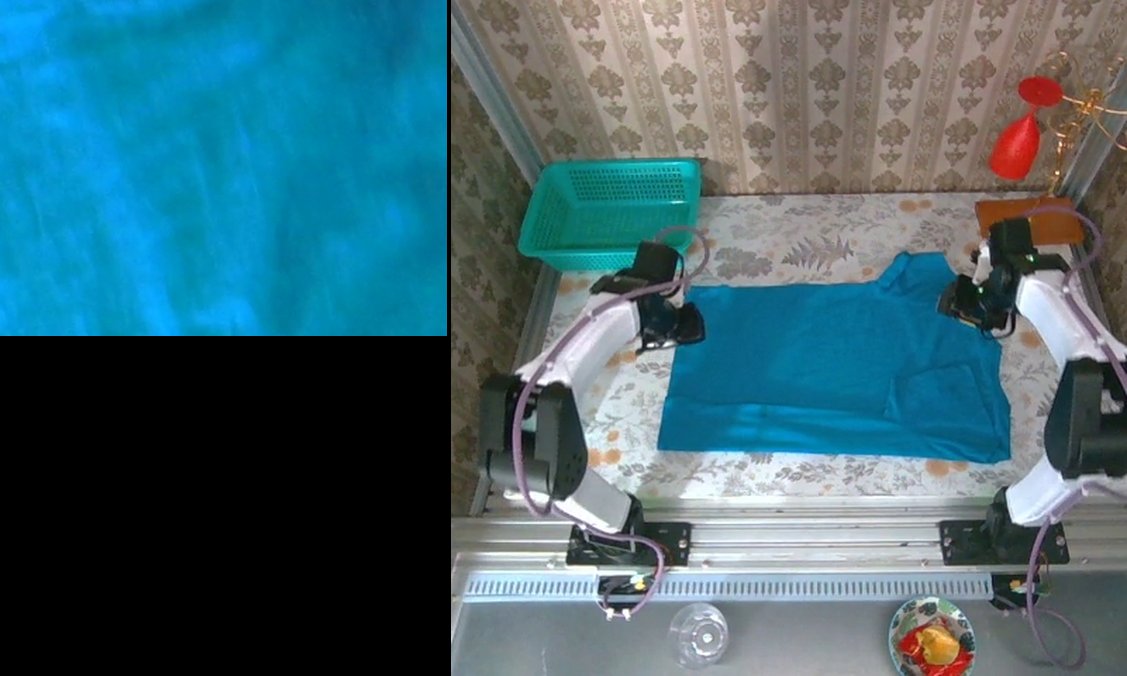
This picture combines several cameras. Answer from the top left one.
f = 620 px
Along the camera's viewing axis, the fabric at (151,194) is 202 mm out.
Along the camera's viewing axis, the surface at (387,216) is 181 mm out.
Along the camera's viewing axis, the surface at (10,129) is 217 mm out.
